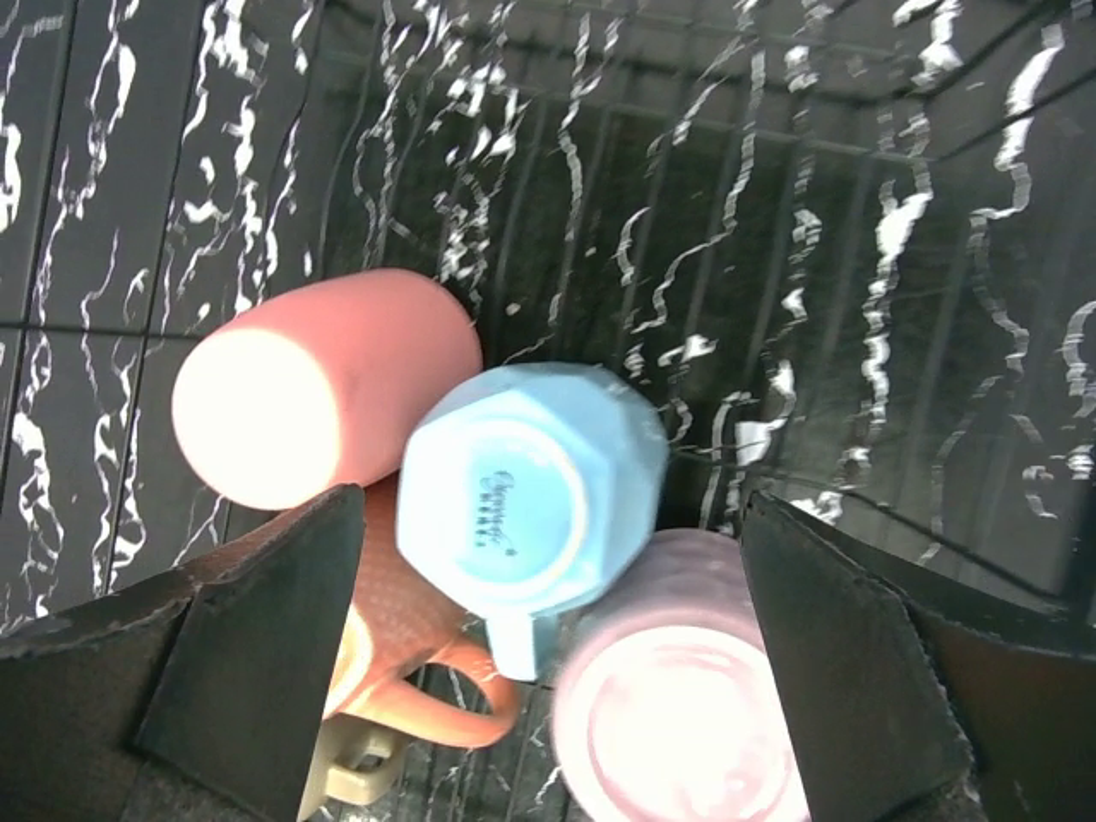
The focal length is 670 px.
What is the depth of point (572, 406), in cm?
18.3
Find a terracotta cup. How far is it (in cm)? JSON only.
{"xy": [302, 398], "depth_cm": 17.9}
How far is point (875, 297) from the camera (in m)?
0.28
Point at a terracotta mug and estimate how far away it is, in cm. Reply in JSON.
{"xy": [405, 624], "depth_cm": 20.8}
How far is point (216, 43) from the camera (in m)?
0.32
